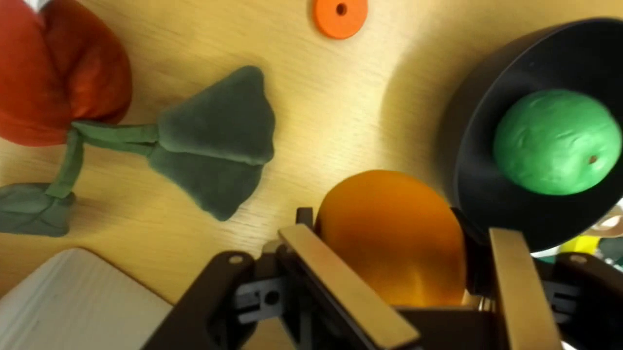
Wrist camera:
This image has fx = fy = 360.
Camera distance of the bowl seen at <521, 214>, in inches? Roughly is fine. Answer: That's 12 inches.
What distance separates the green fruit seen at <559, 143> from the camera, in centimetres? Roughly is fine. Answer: Depth: 24 centimetres.
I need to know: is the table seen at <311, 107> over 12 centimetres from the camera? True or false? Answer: true
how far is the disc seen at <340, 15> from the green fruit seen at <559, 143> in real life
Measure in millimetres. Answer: ~171 millimetres
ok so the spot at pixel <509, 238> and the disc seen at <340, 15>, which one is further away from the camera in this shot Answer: My answer is the disc seen at <340, 15>.
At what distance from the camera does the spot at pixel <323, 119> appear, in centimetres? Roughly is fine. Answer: Its depth is about 27 centimetres.
